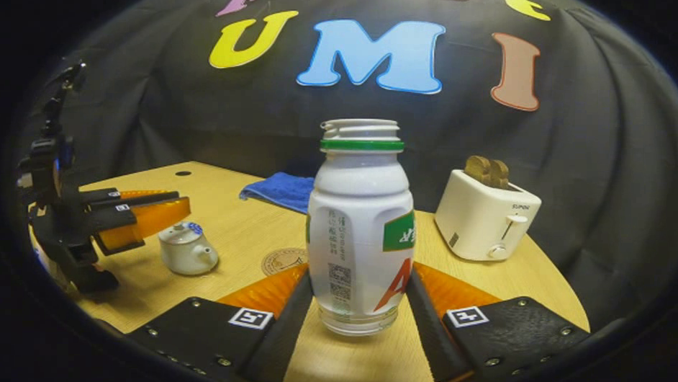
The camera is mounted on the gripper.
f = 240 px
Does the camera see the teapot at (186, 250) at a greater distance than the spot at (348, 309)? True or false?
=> True.
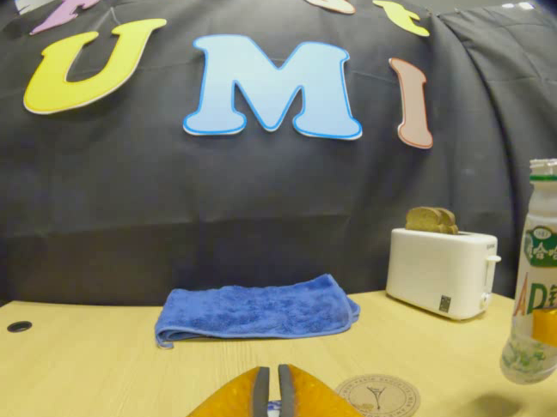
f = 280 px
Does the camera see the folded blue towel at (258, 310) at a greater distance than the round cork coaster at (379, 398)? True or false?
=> True.
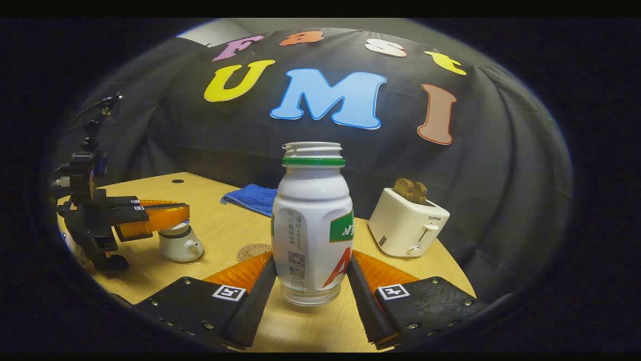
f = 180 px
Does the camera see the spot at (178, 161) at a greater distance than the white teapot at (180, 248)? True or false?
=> True.
